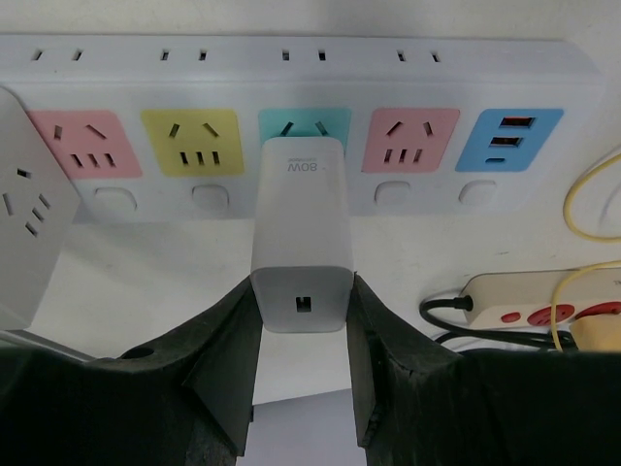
Input: Longest visible extent of the charger seen at (303, 257), in centimetres? Roughly is fine.
Output: 7
Input: Report the depth value at the power strip seen at (156, 123). Measure in centimetres. Roughly is fine.
Output: 14
Input: Before I pick it up, is the charger seen at (303, 257) wider than 6 cm? Answer yes or no.
Output: no
